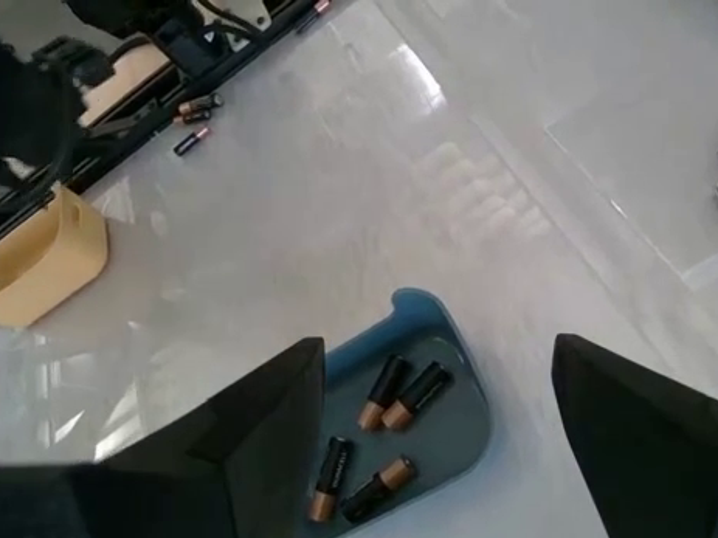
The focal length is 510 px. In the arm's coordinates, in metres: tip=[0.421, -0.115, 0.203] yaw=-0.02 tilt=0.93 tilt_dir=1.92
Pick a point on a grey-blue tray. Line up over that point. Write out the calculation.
Grey-blue tray: pixel (411, 427)
Spot straight below the gripper: (575, 471)
Error right in the picture: about -0.091 m
Error up in the picture: about 0.029 m
Picture right, in the arm's axes = (cos(yaw), sin(yaw)) = (cos(-0.02), sin(-0.02)) = (1.000, -0.020)
Picture up, in the arm's axes = (-sin(yaw), cos(yaw)) = (0.020, 1.000)
Move = error right * picture right + error up * picture up = -0.091 * (1.000, -0.020) + 0.029 * (0.020, 1.000) = (-0.090, 0.031) m
Goal = tip + move = (0.421, -0.115) + (-0.090, 0.031) = (0.331, -0.084) m
Length of the move = sqrt((-0.090)^2 + 0.031^2) = 0.095 m
Already lined up (within 0.02 m)? 0.095 >= 0.02, so no
